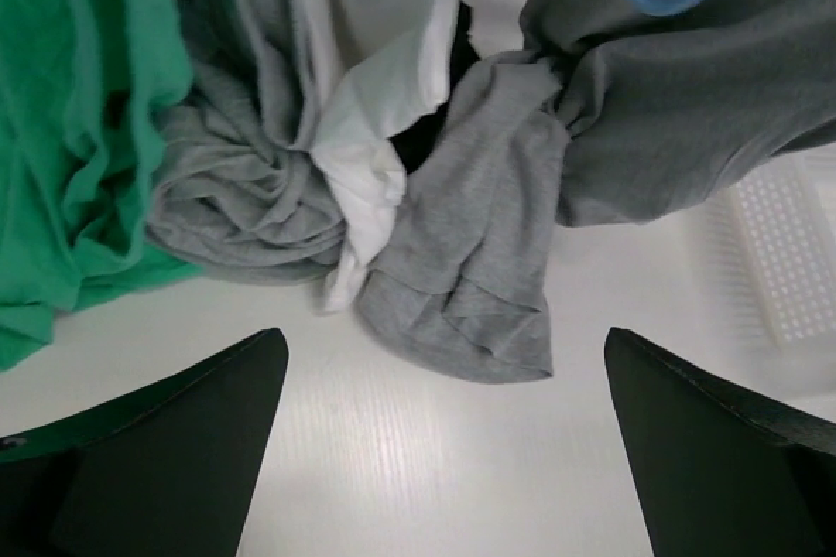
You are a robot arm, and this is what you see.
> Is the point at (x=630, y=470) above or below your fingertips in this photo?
below
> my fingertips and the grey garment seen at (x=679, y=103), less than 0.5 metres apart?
yes
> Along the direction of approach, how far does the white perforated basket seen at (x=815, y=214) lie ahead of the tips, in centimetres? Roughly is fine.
25
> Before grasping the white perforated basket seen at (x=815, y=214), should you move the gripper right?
yes
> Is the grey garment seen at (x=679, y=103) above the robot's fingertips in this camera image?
yes
